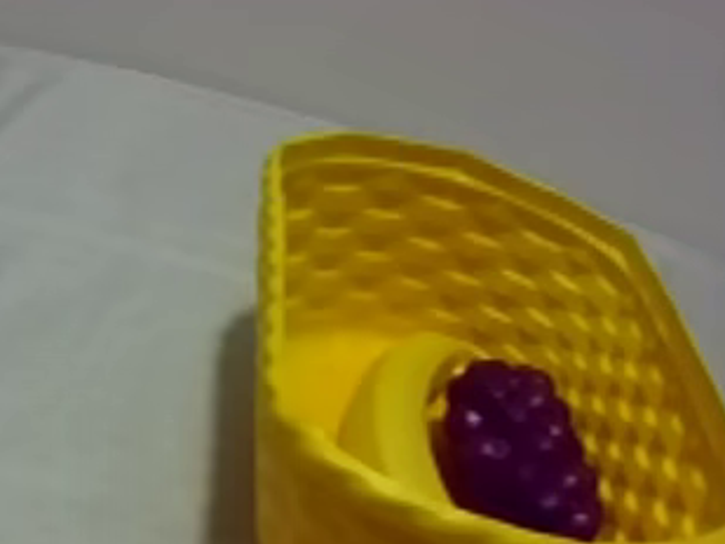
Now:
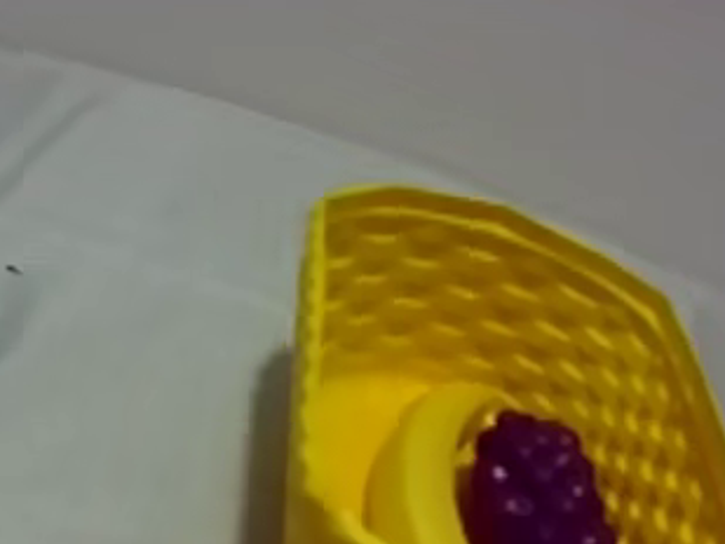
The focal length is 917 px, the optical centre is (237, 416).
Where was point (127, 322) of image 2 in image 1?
[86, 290]
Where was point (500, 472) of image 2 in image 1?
[474, 416]
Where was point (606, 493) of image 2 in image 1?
[584, 436]
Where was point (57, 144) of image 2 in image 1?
[11, 126]
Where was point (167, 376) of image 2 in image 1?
[128, 340]
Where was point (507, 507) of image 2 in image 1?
[484, 450]
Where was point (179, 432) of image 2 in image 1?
[142, 393]
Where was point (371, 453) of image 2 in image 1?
[340, 407]
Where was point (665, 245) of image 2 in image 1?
[626, 209]
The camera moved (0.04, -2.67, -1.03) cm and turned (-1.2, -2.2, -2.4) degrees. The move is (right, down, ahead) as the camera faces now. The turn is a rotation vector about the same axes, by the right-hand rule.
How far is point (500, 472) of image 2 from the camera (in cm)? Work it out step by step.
Same point in image 1: (474, 416)
Lens distortion: too large to triangulate
Depth ~ 36.9 cm
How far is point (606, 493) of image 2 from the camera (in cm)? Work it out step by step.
Same point in image 1: (584, 436)
Lens distortion: too large to triangulate
Depth ~ 38.3 cm
